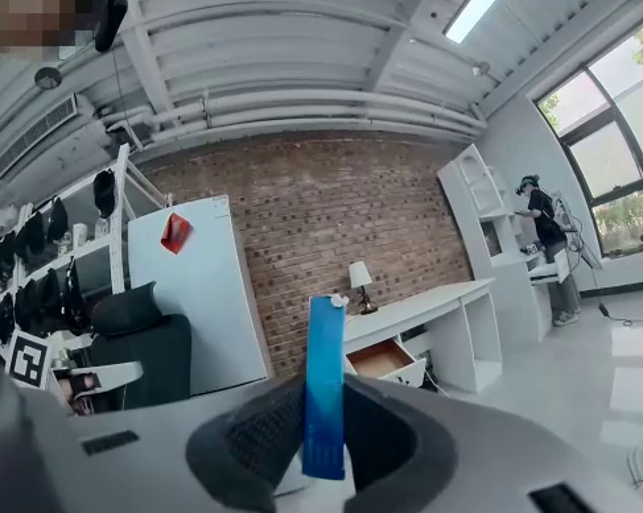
Operator: please estimate depth for the drawer located at (x=382, y=363)
(in metres) Number only.
Robot: 0.94
Operator: please estimate depth for the box located at (x=322, y=383)
(in metres) Number only.
Robot: 0.09
Operator: please estimate depth for the surface at (x=487, y=216)
(in metres) Number only.
Robot: 1.65
Operator: please estimate depth for the surface at (x=347, y=248)
(in metres) Number only.
Robot: 1.60
